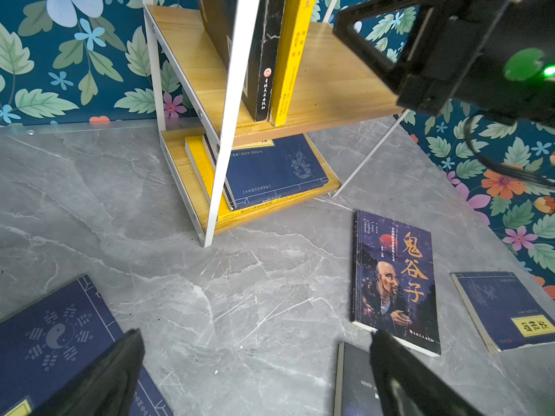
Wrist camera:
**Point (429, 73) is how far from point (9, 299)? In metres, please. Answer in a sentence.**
The distance is about 0.44 metres.

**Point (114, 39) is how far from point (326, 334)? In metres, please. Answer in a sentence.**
The distance is about 0.52 metres.

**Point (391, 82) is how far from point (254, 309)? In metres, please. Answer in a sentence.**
The distance is about 0.29 metres.

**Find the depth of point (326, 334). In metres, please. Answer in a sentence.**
The depth is 0.34 metres.

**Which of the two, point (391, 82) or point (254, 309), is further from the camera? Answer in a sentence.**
Point (254, 309) is farther.

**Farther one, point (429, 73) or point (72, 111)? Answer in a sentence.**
Point (72, 111) is deeper.

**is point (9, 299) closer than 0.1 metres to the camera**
No

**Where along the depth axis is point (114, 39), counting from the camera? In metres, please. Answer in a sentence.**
The depth is 0.34 metres.

